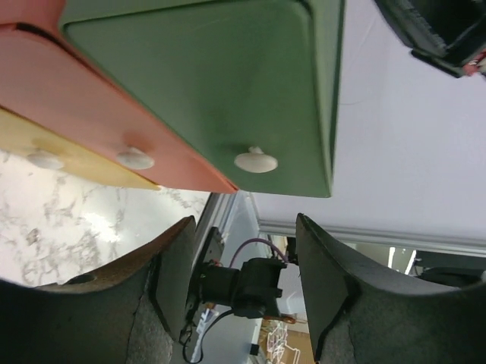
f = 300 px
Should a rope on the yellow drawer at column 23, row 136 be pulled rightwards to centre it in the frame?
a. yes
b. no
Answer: a
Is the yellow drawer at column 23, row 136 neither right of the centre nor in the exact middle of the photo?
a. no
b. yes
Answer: b
